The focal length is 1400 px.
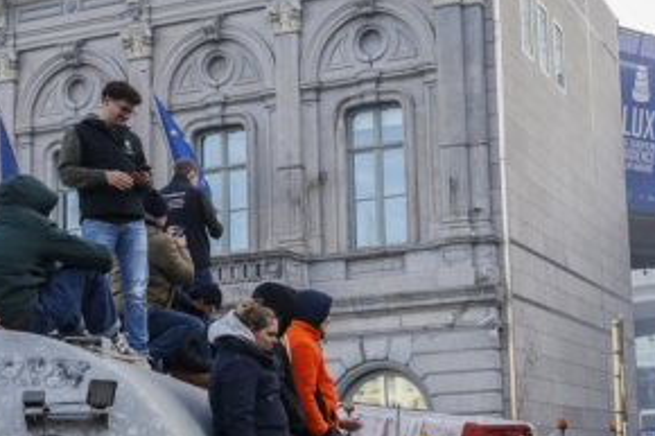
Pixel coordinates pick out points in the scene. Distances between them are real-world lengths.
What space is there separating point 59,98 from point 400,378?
36.3 feet

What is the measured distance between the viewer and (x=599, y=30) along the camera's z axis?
138ft

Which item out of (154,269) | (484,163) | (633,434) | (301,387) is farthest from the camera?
(633,434)

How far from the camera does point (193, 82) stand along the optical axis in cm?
3272

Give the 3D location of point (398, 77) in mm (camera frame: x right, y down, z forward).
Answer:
(1557, -3062, 30528)

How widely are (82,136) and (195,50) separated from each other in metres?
25.1

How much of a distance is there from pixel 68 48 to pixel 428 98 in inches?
367

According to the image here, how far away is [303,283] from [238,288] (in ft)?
4.78

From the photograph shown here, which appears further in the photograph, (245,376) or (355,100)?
(355,100)

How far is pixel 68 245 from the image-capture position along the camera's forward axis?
6.79 meters

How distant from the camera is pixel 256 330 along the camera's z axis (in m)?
6.47

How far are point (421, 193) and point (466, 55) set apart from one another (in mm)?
3101

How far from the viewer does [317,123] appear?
102 feet

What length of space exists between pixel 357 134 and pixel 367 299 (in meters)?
3.81

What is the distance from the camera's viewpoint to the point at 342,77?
30923 mm

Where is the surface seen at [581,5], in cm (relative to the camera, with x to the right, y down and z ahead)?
(726, -608, 3957)

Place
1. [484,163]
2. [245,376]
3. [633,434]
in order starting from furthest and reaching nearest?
1. [633,434]
2. [484,163]
3. [245,376]

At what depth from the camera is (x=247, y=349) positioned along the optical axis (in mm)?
6217

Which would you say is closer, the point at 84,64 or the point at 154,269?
the point at 154,269

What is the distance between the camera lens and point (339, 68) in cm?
3108

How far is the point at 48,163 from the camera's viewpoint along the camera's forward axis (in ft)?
112

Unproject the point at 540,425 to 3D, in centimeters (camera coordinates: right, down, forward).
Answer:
(468, 456, 3041)

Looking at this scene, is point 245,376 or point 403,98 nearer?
point 245,376
